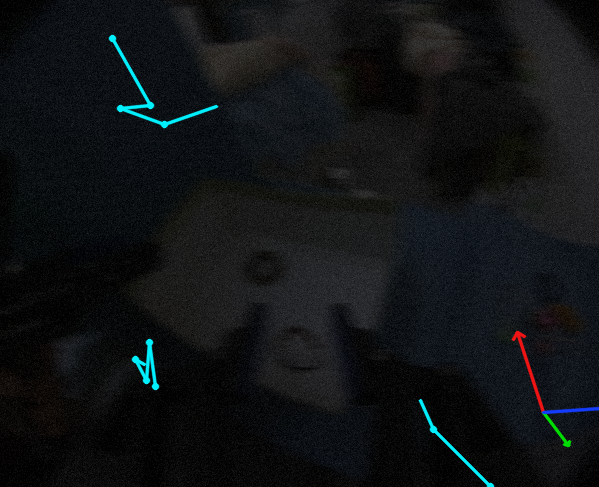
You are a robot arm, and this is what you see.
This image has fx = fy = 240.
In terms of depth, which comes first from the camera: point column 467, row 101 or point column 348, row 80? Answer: point column 467, row 101
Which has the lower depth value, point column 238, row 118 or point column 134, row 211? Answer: point column 134, row 211
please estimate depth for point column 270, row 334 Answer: 254 millimetres
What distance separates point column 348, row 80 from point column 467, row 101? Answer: 829 millimetres
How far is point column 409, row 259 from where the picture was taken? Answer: 275 millimetres
